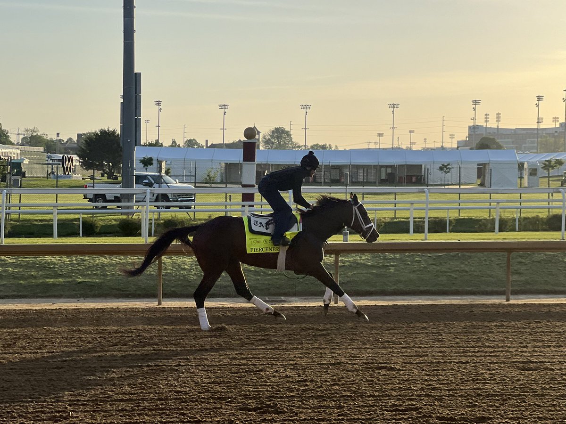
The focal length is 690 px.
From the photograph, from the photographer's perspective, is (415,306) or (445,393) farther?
(415,306)

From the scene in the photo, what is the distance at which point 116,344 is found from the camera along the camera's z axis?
254 inches

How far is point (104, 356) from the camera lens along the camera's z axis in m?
6.00

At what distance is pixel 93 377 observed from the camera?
5.35 meters

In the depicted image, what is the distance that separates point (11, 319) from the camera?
765 cm

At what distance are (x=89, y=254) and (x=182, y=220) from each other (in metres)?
7.45

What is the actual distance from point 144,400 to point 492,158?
42501mm

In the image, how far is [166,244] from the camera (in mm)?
7258

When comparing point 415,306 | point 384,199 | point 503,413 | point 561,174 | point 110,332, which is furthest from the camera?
point 561,174

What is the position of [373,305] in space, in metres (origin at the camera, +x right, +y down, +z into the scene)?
(1.11, 1.15, 8.47)

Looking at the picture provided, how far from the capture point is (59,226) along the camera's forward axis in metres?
16.5

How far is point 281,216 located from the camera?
7203 millimetres

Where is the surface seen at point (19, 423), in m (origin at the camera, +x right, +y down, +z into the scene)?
(-1.64, 1.32, 4.30)

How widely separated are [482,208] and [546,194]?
18845 millimetres

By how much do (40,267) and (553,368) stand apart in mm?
8039

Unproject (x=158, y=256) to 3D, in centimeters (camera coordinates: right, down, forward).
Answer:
(-136, 49, 753)

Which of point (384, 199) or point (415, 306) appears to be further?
point (384, 199)

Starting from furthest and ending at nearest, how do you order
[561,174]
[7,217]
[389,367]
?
[561,174] > [7,217] > [389,367]

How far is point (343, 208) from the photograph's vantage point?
756 centimetres

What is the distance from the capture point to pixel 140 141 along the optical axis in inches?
681

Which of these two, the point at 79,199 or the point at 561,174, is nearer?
the point at 79,199

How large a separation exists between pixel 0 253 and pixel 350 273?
528cm

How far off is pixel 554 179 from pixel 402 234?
47449 mm
